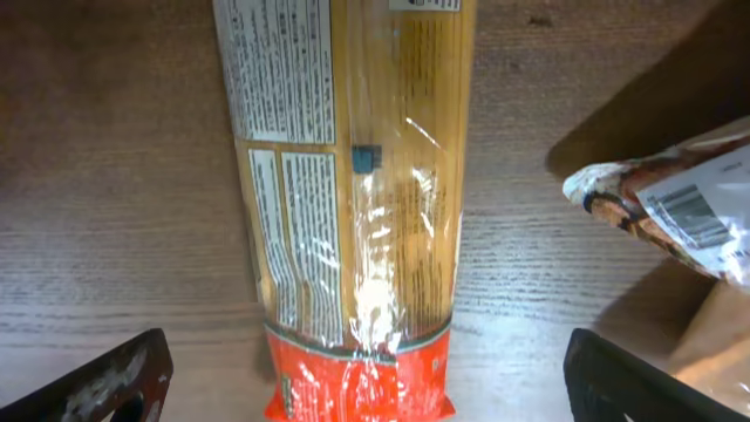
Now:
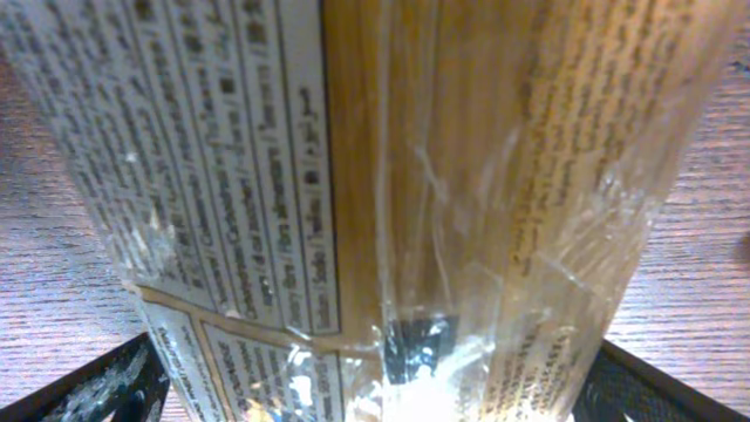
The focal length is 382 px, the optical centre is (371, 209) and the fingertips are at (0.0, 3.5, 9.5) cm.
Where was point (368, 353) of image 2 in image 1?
[345, 154]
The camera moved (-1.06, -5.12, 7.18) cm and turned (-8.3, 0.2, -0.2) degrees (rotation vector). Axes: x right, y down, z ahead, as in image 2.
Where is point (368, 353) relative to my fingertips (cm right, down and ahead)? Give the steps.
In image 1: (345, 154)
Lens distortion: small
With the camera's turn undone = (345, 154) rotated by (8.3, -0.2, 0.2) degrees = (343, 96)
Parallax in y = 96 - 353 = -257 px
Pixels from centre = 96 - 209 = -113 px
Depth = (focal length * move down - pixels from centre * move ahead) / parallax = (382 * (-5.12) - (-113) * 7.18) / (-257) = (-1955.84 - (-811.34)) / (-257) = -1144.5 / (-257) = 4.5 cm
Right of the camera = (x - centre x) * depth / focal length = (368 - 371) * 4.5 / 382 = 0.0 cm
Down from the camera = (y - centre y) * depth / focal length = (353 - 209) * 4.5 / 382 = 1.7 cm
Offset = (right, down, depth) - fingertips = (0.0, 1.7, 4.5) - (0.0, 3.5, 9.5) = (0.0, -1.8, -5.0) cm
Between the fingers? no
